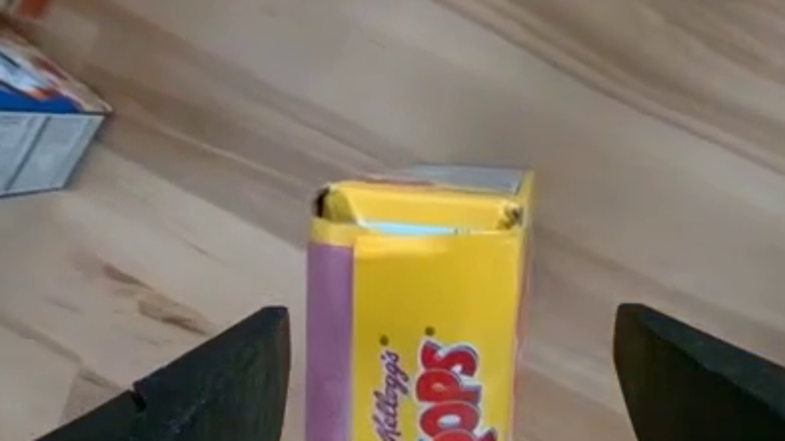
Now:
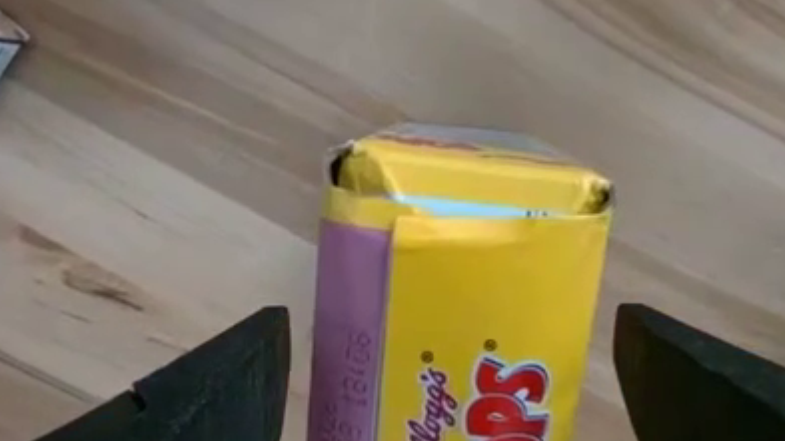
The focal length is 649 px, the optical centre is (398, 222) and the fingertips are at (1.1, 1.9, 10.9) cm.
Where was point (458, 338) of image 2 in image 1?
[406, 326]
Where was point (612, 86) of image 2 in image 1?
[604, 125]
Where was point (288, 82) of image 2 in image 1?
[321, 136]
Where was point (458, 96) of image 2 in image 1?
[468, 140]
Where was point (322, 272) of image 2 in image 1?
[309, 281]
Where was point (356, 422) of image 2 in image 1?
[336, 393]
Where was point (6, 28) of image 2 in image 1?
[94, 103]
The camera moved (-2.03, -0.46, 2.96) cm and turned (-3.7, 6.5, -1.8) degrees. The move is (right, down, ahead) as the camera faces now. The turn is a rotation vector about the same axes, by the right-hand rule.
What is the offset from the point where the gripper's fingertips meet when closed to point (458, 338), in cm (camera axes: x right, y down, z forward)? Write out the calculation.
In image 1: (406, 326)
Lens distortion: small
Without the rotation = (406, 326) rotated by (3.7, -6.5, 1.8) degrees = (330, 283)
Disparity in x = 330 − 458 = -128 px
Pixels from centre = 330 − 398 = -68 px
Depth = (focal length × move right − pixels from centre × move ahead) ÷ disparity = (649 × (-2.03) − (-68) × 2.96) ÷ (-128) = (-1317.47 − (-201.28)) ÷ (-128) = -1116.19 ÷ (-128) = 8.7 cm
Right of the camera = (x − centre x) × depth ÷ focal length = (458 − 398) × 8.7 ÷ 649 = 0.8 cm
Down from the camera = (y − centre y) × depth ÷ focal length = (338 − 222) × 8.7 ÷ 649 = 1.6 cm
From the fingertips = (right, down, depth) − fingertips = (0.8, 1.6, 8.7) − (1.1, 1.9, 10.9) = (-0.3, -0.3, -2.2) cm
Would closing now pinch that exact spot? maybe
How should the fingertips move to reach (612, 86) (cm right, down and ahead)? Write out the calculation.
In image 1: (604, 125)
Lens distortion: small
Without the rotation = (604, 125) rotated by (3.7, -6.5, 1.8) degrees = (531, 90)
Disparity in x = 531 − 612 = -81 px
Pixels from centre = 531 − 398 = 133 px
Depth = (focal length × move right − pixels from centre × move ahead) ÷ disparity = (649 × (-2.03) − 133 × 2.96) ÷ (-81) = (-1317.47 − 393.68) ÷ (-81) = -1711.15 ÷ (-81) = 21.1 cm
Right of the camera = (x − centre x) × depth ÷ focal length = (612 − 398) × 21.1 ÷ 649 = 7.0 cm
Down from the camera = (y − centre y) × depth ÷ focal length = (86 − 222) × 21.1 ÷ 649 = -4.4 cm
From the fingertips = (right, down, depth) − fingertips = (7.0, -4.4, 21.1) − (1.1, 1.9, 10.9) = (5.9, -6.3, 10.2) cm
Would closing now pinch that exact spot? no
